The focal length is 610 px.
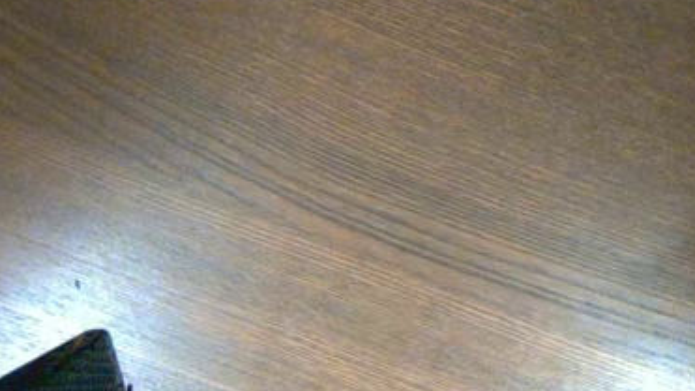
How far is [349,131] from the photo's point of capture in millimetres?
274

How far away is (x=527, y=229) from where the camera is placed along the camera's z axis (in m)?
0.271

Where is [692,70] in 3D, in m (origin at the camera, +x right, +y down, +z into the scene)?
(0.145, -0.052, 0.236)

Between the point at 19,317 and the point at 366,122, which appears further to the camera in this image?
the point at 19,317

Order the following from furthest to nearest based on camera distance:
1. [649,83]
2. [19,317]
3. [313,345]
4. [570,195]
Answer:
1. [19,317]
2. [313,345]
3. [570,195]
4. [649,83]

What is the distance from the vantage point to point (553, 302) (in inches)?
11.00

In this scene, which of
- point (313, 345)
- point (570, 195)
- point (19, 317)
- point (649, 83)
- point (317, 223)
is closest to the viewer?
point (649, 83)

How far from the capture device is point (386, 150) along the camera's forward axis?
0.896 ft

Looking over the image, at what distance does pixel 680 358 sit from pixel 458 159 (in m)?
0.142

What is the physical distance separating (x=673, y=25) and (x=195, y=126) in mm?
214

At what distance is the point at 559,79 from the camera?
249 mm

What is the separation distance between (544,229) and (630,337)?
2.67 inches

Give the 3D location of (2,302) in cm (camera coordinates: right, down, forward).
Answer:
(-17.4, 5.3, 33.6)

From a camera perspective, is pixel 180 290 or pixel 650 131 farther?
pixel 180 290

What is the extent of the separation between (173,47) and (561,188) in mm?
184

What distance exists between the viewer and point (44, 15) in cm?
28.5

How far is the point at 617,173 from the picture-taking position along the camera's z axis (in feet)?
0.838

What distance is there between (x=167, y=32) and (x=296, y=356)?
6.54 inches

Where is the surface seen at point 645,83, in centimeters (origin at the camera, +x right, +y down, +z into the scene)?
(12.6, -4.7, 24.2)

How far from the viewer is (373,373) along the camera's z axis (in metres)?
0.308

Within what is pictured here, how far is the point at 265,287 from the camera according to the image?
305 mm

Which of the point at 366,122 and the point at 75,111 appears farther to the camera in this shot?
the point at 75,111

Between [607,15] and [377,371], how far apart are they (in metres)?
0.198
